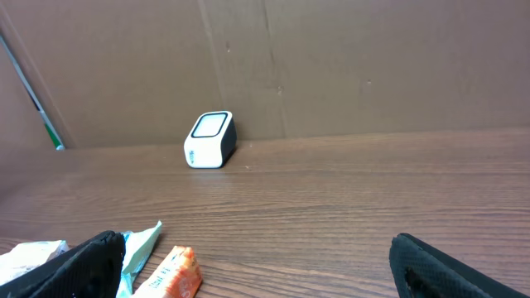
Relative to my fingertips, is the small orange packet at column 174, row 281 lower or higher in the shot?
Lower
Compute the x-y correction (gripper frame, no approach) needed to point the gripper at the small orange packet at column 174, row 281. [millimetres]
Left 89 millimetres and down 161 millimetres
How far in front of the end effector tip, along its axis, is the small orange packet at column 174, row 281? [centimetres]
11.4 centimetres
